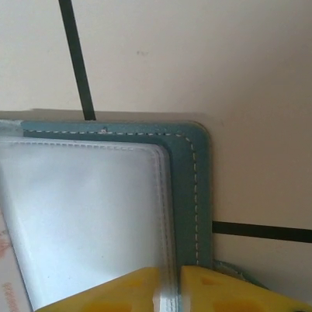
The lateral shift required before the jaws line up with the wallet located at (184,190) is 0.003 m right.
